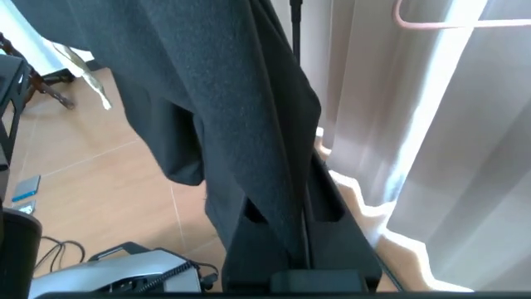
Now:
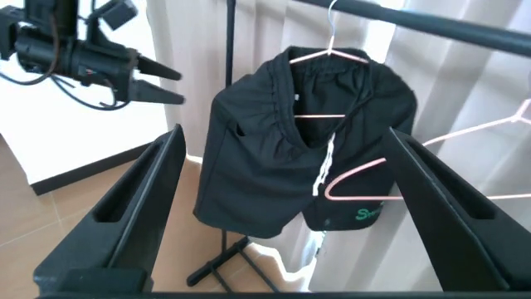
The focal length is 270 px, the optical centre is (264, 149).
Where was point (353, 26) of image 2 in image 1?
out of view
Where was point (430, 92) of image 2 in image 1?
out of view
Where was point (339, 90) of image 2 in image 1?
out of view
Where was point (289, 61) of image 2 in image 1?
out of view
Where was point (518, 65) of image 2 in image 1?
out of view
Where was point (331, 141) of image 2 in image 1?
out of view
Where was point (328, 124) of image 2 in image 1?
out of view
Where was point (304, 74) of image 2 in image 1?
out of view
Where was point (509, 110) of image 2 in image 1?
out of view
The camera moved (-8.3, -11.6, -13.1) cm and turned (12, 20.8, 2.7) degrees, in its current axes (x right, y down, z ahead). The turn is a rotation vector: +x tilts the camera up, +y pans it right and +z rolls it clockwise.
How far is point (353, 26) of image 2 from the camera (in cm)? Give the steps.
In image 1: out of view, so can't triangulate
Depth: about 64.0 cm
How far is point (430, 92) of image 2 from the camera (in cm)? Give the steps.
In image 1: out of view, so can't triangulate
Depth: about 57.2 cm
